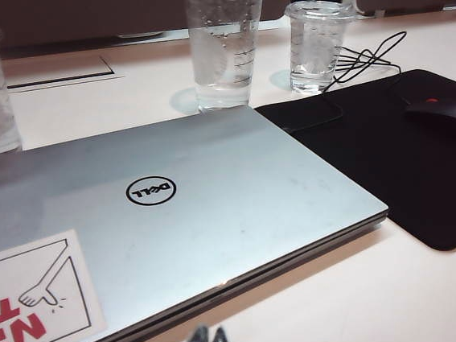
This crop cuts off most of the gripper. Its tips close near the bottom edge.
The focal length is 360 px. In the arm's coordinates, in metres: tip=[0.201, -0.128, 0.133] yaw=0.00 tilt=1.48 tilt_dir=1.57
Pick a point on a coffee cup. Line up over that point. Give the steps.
Coffee cup: pixel (222, 52)
Spot straight below the gripper: below the picture
Error right in the picture ≈ -0.023 m
Error up in the picture ≈ 0.371 m
Picture right, in the arm's axes = (cos(yaw), sin(yaw)) = (cos(0.00), sin(0.00)) = (1.000, 0.000)
Picture up, in the arm's axes = (-sin(yaw), cos(yaw)) = (0.000, 1.000)
Move = error right * picture right + error up * picture up = -0.023 * (1.000, 0.000) + 0.371 * (0.000, 1.000) = (-0.023, 0.371) m
Target = tip + move = (0.201, -0.128) + (-0.023, 0.371) = (0.178, 0.243) m
Length of the move = sqrt((-0.023)^2 + 0.371^2) = 0.372 m
Lined up already (within 0.02 m)? 0.372 >= 0.02, so no
